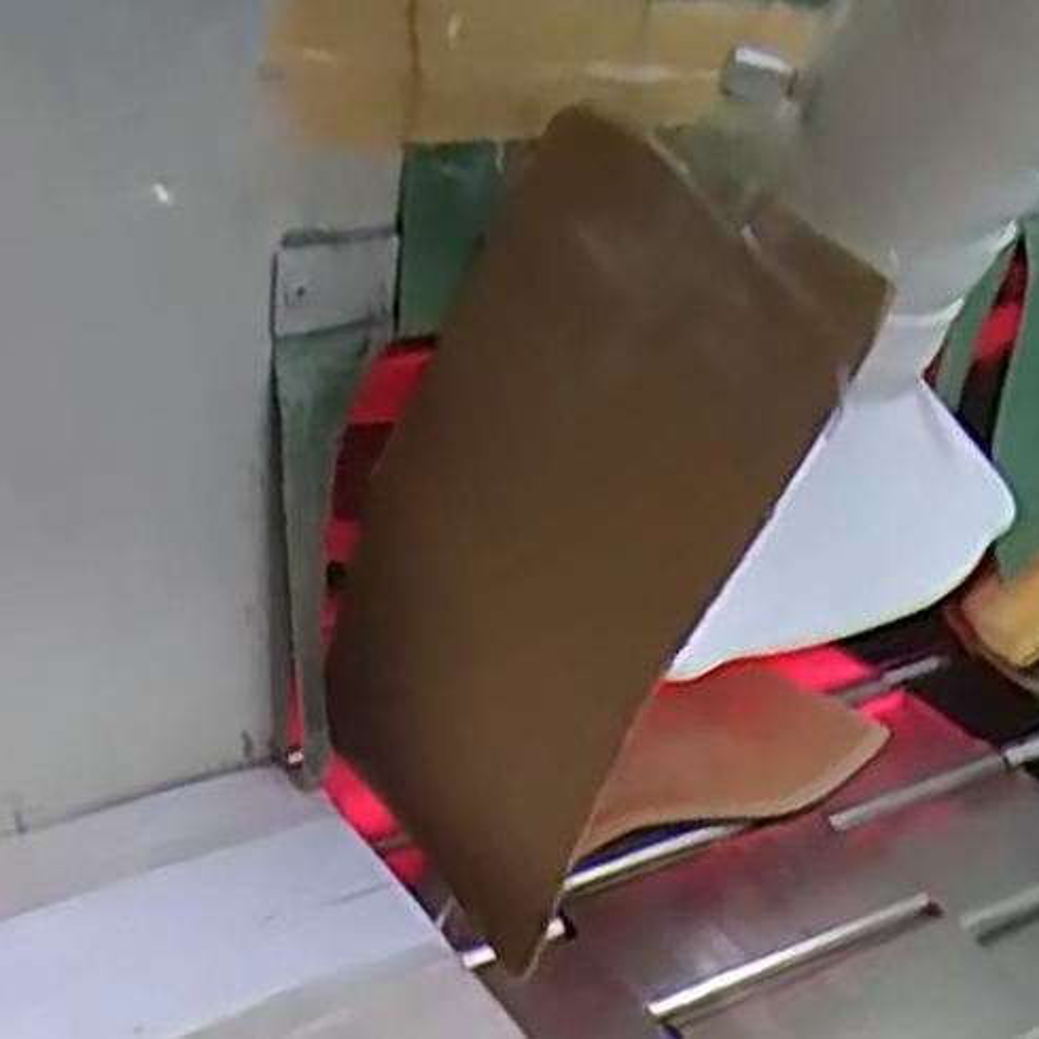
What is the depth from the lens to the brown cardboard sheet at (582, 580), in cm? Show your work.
Edge pixels: (763, 197), (412, 844)
Physical size across the view ≈ 21.8 cm
Size in pixels = √((763 - 412)² + (844 - 197)²) = 736 px
Focal length ≈ 1600 px
Depth = focal length × physical size / size in pixels = 1600 × 21.8 / 736 = 47.4 cm
